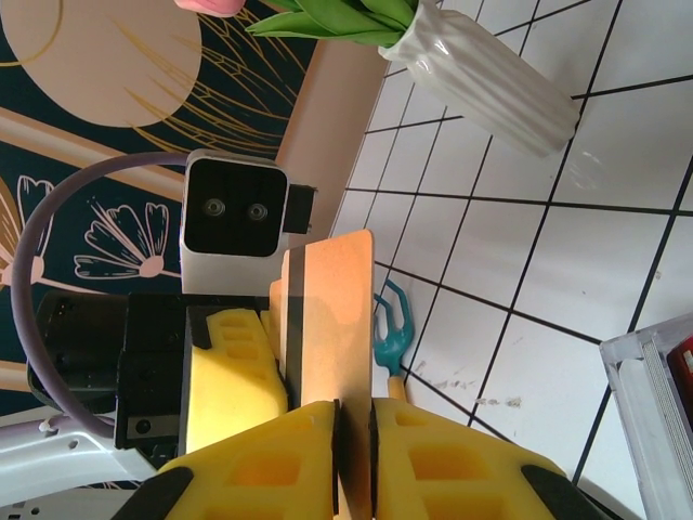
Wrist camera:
**Question:** Give the depth of the spot at 595,257 relative to the camera. (in centimeters) Return JSON.
**Answer:** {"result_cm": 32.5}

**Question:** Estimate depth: the spot at 180,307. (in centimeters) Return JSON.
**Answer:** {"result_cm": 18.3}

**Question:** For this image, determine the depth of the spot at 195,236. (in centimeters) Return JSON.
**Answer:** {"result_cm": 18.4}

**Question:** Work out how far the spot at 545,177 is from the camera's viewpoint. (in centimeters) Return JSON.
**Answer:** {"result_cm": 38.4}

